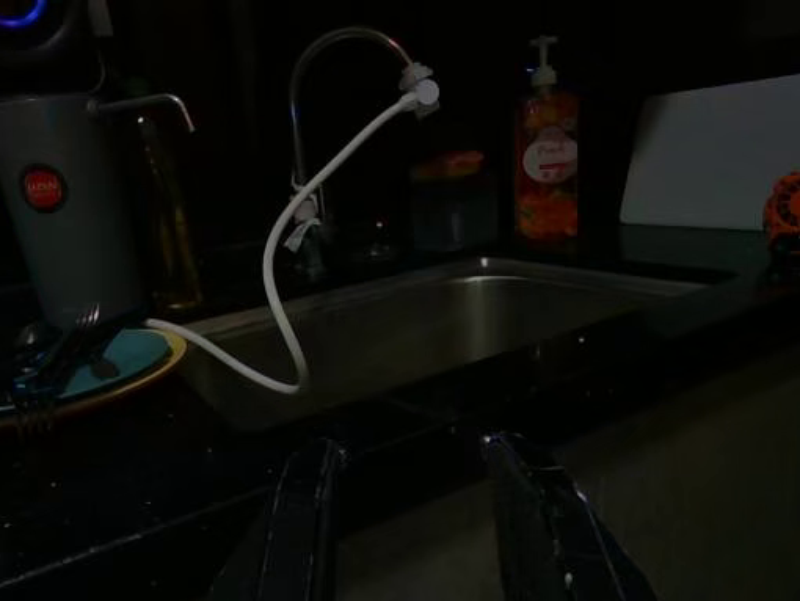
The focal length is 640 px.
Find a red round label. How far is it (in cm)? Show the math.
Position in the image: (44, 192)
Opposite edges: (43, 167), (43, 211)
Size in the image = 211 - 167 = 44 px
True size ≈ 4.2 cm
Depth = focal length × true size / size in the image = 640 × 4.2 / 44 = 61.1 cm
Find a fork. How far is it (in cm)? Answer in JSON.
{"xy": [38, 391], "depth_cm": 44.2}
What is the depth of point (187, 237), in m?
0.756
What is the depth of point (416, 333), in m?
0.899
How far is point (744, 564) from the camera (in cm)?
67.2
